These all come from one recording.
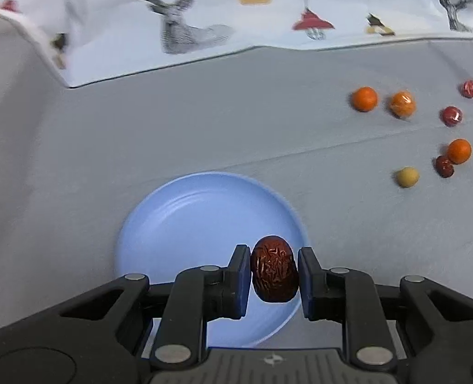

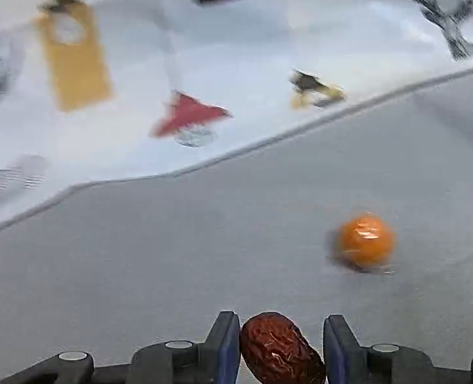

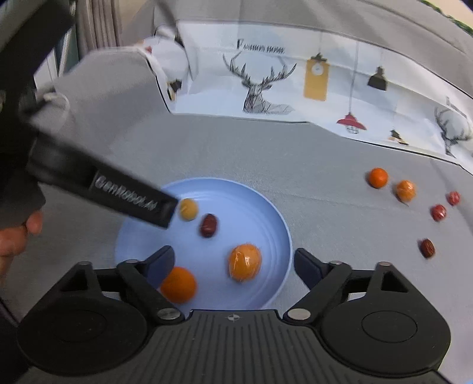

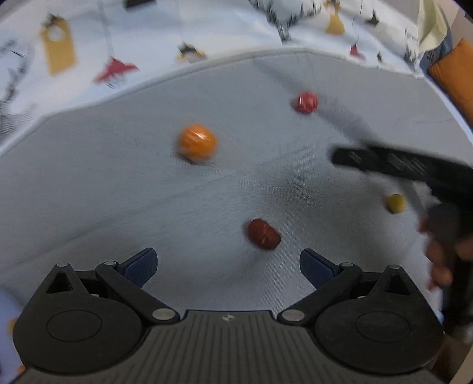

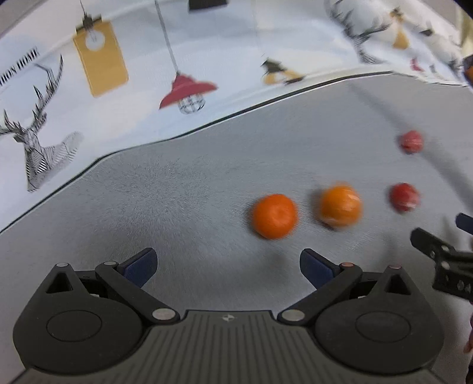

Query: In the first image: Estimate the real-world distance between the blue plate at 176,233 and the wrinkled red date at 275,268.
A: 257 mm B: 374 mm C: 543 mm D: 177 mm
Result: A
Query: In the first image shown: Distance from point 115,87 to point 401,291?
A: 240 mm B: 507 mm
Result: B
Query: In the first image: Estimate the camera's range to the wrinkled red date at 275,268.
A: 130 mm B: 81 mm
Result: A
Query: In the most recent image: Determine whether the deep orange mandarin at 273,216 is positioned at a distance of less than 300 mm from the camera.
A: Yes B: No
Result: A
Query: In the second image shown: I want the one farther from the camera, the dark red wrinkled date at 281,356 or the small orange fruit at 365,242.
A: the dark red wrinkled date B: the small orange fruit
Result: B
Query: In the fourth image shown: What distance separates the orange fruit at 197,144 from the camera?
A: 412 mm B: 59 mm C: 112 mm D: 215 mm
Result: D
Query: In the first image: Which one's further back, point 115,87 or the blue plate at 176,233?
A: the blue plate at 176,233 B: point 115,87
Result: B
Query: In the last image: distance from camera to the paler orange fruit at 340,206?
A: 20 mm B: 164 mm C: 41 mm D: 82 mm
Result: B
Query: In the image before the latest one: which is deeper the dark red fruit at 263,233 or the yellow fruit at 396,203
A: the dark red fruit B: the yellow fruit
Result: B
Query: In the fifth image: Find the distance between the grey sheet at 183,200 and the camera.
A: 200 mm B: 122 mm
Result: A
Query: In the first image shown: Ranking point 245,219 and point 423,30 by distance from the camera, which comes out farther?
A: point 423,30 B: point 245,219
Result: A
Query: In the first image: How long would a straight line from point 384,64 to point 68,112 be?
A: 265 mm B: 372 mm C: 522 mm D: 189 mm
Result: C
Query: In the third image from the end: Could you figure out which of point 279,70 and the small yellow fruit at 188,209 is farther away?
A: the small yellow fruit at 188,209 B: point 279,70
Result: B
